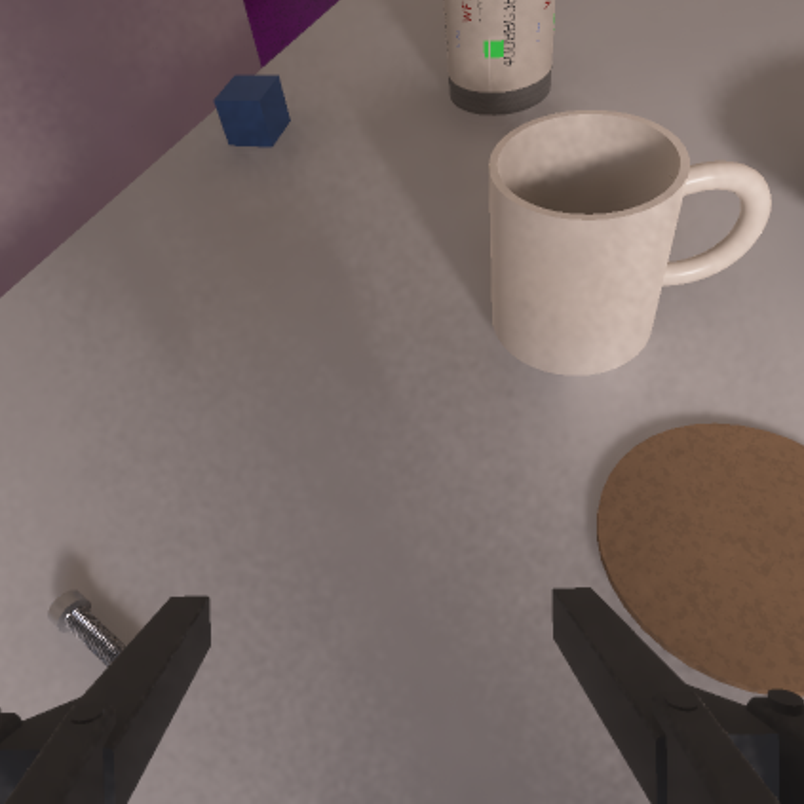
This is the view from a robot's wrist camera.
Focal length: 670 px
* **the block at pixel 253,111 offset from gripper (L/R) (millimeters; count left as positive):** 75
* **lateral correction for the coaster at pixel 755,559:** right
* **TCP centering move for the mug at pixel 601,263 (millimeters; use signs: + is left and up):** (-75, 87)
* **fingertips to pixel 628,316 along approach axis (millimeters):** 103
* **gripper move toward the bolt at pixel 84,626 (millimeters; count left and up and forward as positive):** (97, -33, 72)
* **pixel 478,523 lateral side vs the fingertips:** right
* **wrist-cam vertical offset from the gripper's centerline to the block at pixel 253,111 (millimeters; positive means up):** 199
